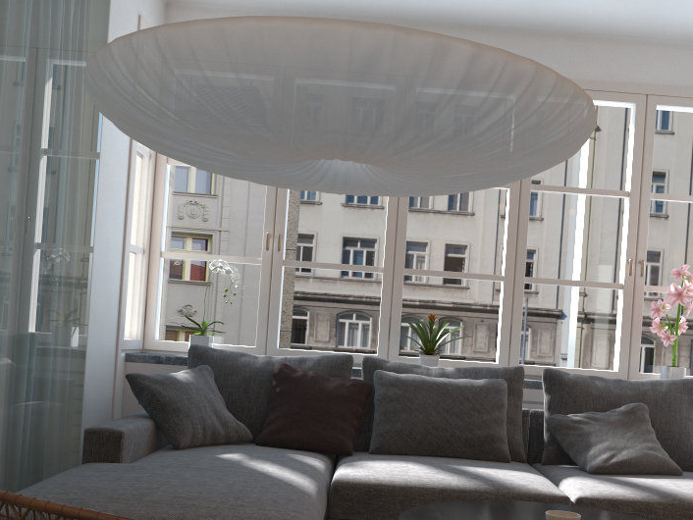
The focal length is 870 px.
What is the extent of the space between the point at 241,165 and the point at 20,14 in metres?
1.15

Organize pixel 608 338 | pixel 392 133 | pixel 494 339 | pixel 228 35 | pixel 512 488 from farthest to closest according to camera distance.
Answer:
pixel 494 339 → pixel 608 338 → pixel 512 488 → pixel 392 133 → pixel 228 35

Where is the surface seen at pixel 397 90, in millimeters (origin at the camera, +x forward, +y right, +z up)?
(2004, 116, 381)

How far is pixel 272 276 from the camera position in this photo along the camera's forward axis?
4.95m

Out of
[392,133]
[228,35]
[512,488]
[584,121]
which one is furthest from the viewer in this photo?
[512,488]

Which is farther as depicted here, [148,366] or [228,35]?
[148,366]

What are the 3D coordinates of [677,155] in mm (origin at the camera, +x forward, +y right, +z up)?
(52510, 20130, 6355)

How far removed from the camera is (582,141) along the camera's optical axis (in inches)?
98.7

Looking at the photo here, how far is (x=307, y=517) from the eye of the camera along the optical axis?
8.53 ft

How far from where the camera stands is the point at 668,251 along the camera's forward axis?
5197 cm

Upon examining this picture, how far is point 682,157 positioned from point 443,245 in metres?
16.4

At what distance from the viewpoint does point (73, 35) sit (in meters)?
3.67

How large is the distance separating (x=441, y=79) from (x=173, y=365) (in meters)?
3.00

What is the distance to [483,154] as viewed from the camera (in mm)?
2322

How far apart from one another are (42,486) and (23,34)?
5.13ft

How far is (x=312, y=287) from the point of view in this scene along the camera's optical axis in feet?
203

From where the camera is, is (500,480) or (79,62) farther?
(79,62)

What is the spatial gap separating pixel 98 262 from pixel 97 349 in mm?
413

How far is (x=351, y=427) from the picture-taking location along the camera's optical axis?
13.1 feet

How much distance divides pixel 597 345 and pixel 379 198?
18.4m

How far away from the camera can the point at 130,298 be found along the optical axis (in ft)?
105

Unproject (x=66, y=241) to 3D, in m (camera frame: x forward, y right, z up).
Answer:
(3.68, -1.15, 0.07)

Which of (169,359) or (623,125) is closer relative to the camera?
(169,359)
